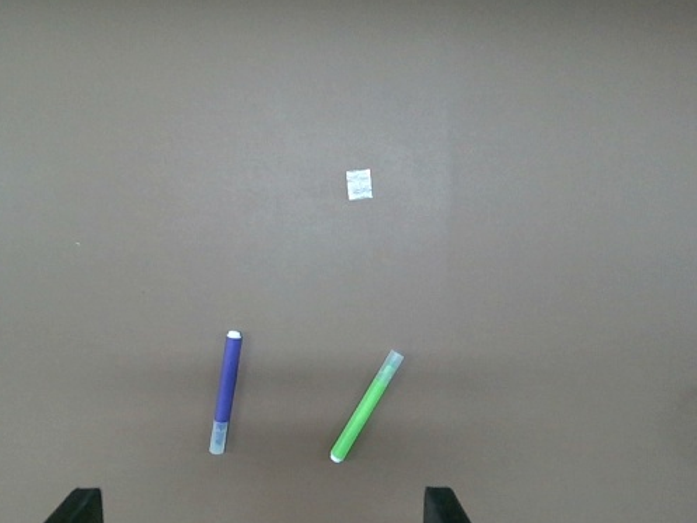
Question: If a robot told to pick up whichever of the purple pen @ (233, 338) or the green pen @ (365, 408) is on the right grabbed the wrong one, which did it grab?
A) the purple pen B) the green pen
Answer: A)

Question: Which way does the purple pen @ (233, 338) slide in the picture if it's pulled toward the green pen @ (365, 408), right or left?
A) left B) right
Answer: B)

